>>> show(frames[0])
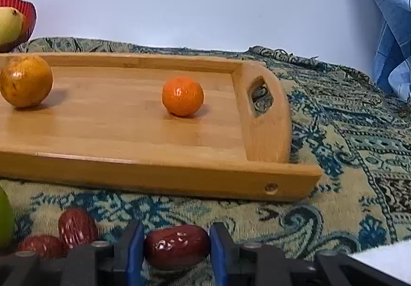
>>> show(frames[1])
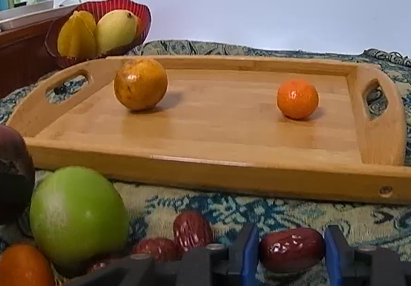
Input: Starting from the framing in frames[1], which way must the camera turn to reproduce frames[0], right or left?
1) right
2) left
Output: 1) right
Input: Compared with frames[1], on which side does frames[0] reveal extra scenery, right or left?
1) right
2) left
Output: 1) right
